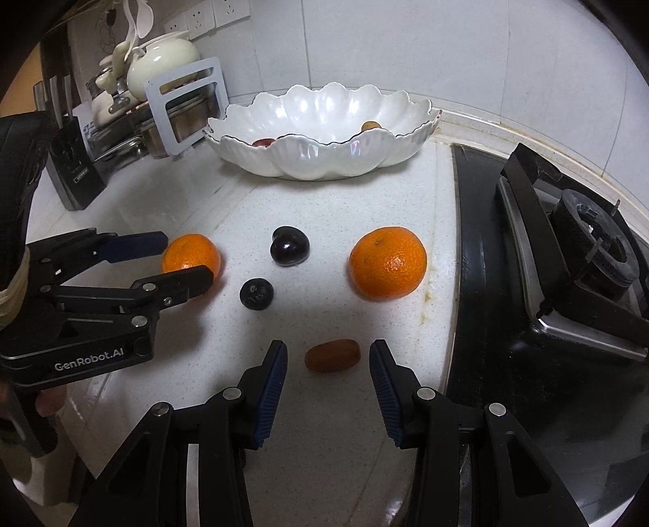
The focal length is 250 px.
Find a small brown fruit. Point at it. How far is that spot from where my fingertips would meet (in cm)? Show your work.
Where the fingertips would meet: pixel (330, 347), depth ≈ 12.9 cm
Small brown fruit: pixel (333, 356), depth ≈ 12.3 cm
Forward = object depth − fingertip depth = 12.3 − 12.9 = -0.6 cm
Right of the fingertips ≈ 0.1 cm
Down from the fingertips ≈ 0.3 cm
Distance = √(forward² + right² + down²) = √((-0.6)² + 0.1² + 0.3²) = 0.7 cm
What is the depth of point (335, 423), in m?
0.113
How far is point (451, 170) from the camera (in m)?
0.258
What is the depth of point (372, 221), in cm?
20.3
